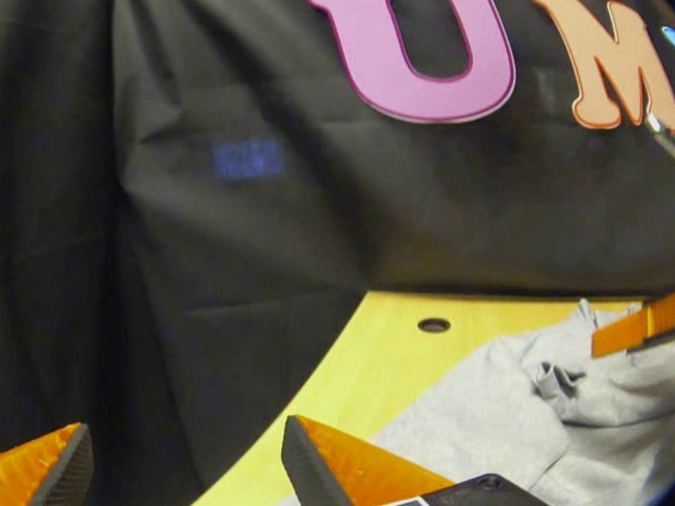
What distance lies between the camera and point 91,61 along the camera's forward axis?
452 mm

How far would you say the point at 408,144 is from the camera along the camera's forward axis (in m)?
0.61

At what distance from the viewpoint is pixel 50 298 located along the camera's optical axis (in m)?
0.41

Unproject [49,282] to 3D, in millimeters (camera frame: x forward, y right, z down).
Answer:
(405, -379, 47)

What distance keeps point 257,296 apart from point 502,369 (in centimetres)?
44.1

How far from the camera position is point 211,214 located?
0.63m

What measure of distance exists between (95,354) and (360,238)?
19.78 inches

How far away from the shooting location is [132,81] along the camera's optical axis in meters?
0.54

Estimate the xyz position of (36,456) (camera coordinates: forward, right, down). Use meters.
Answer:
(0.078, -0.088, 0.078)

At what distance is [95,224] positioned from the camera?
496 millimetres

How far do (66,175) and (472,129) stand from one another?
63.3 cm

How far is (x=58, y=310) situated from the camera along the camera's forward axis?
41.8 cm

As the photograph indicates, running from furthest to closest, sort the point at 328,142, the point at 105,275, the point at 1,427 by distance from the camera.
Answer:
the point at 328,142 → the point at 105,275 → the point at 1,427

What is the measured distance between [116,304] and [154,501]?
20.18 inches

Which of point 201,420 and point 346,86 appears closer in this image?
point 346,86

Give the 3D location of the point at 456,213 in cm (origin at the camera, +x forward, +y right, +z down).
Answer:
(63.9, 21.0, -7.4)

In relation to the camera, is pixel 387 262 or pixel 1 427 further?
pixel 387 262

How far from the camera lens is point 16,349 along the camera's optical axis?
338 millimetres

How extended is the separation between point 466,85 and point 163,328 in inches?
28.76

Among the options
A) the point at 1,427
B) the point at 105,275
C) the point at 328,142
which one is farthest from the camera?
the point at 328,142

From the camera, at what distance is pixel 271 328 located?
68.9 cm

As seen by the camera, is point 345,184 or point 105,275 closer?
point 105,275

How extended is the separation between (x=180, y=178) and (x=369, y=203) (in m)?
0.33
